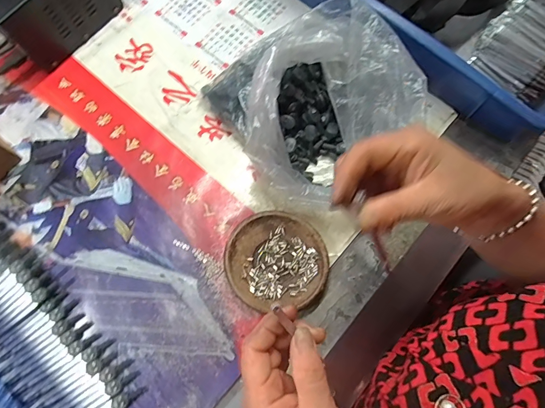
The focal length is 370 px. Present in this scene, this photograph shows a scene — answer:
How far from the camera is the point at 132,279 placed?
42.5cm

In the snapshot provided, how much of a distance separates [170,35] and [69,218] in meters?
0.286

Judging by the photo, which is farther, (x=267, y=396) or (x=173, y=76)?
(x=173, y=76)

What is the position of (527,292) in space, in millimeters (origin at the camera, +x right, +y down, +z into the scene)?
(190, 66, 287)

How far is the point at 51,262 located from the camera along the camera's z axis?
42.8cm

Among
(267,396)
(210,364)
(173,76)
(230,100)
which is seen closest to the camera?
(267,396)

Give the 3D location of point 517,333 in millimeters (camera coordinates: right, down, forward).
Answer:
(167, 89, 262)

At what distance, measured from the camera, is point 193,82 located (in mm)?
494

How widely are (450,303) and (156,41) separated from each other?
0.506 meters

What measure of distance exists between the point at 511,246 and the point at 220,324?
0.302m

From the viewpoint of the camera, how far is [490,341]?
0.272 meters

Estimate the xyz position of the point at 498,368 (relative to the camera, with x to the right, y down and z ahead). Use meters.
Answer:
(0.151, 0.111, 0.256)

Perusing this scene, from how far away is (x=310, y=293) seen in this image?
0.404 meters

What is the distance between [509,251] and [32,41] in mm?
588

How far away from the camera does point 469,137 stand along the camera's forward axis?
0.472 metres

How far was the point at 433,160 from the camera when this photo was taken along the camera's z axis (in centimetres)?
25.8

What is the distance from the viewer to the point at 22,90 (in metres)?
0.480

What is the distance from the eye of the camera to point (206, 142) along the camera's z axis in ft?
1.540

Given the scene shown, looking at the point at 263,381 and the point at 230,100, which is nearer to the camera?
the point at 263,381

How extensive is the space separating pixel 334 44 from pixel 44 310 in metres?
0.441

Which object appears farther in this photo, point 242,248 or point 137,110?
point 137,110

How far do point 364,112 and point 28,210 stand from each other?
1.404ft

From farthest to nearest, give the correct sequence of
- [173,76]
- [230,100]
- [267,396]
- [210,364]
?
[173,76], [230,100], [210,364], [267,396]
